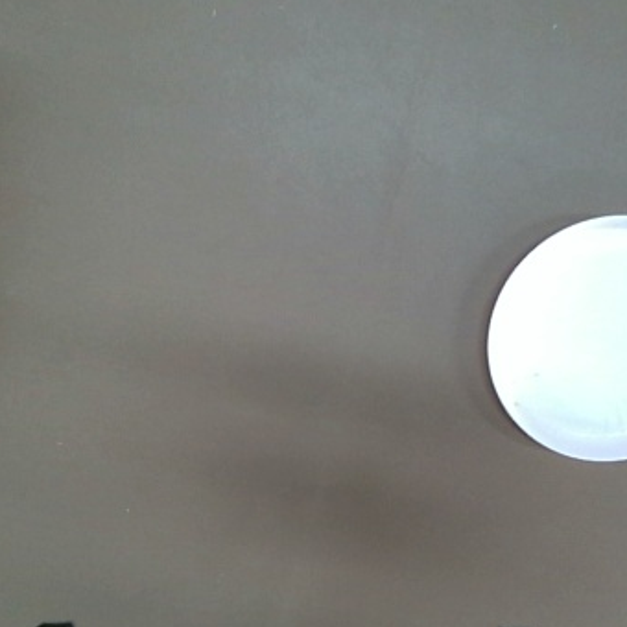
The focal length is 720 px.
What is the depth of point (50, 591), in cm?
61.8
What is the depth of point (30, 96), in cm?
52.5
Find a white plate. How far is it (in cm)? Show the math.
Position in the image: (616, 323)
Opposite edges: (613, 216), (613, 460)
Size in the image = 460 - 216 = 244 px
True size ≈ 18.6 cm
Distance = focal length × true size / size in the image = 720 × 18.6 / 244 = 54.9 cm
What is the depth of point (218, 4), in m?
0.506
